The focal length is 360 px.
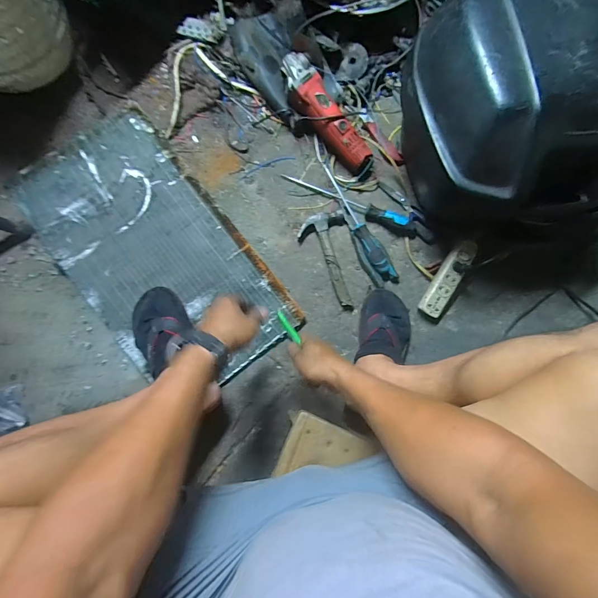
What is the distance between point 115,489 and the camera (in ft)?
0.916

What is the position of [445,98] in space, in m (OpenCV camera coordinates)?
(0.241, -0.329, 0.586)

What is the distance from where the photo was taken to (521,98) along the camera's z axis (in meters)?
0.512

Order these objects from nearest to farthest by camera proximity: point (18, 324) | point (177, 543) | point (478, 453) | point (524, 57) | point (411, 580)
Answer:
point (411, 580) < point (478, 453) < point (177, 543) < point (524, 57) < point (18, 324)

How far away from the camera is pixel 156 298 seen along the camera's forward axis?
2.239 ft

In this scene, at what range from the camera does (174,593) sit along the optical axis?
0.339 m

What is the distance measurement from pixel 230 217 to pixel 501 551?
701 mm

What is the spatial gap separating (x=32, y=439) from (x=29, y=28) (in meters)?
0.749

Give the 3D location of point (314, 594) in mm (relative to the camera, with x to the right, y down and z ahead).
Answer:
(12, 223, 270)

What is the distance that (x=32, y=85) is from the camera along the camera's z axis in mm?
782

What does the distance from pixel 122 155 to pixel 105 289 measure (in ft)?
0.948

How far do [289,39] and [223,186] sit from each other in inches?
14.29

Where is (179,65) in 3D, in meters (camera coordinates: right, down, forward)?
(-0.269, -0.528, 0.807)

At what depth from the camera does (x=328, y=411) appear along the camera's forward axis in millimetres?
703

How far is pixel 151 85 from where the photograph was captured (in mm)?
816

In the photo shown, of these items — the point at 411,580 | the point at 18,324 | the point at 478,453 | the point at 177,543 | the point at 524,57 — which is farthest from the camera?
the point at 18,324

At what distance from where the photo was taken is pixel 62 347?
72.6 centimetres

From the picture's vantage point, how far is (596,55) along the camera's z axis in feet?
1.701

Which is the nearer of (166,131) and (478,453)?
(478,453)

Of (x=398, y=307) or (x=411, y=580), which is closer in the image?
(x=411, y=580)

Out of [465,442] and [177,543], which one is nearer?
[465,442]

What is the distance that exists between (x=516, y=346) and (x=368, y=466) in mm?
252

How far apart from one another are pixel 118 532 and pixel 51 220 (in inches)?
27.38
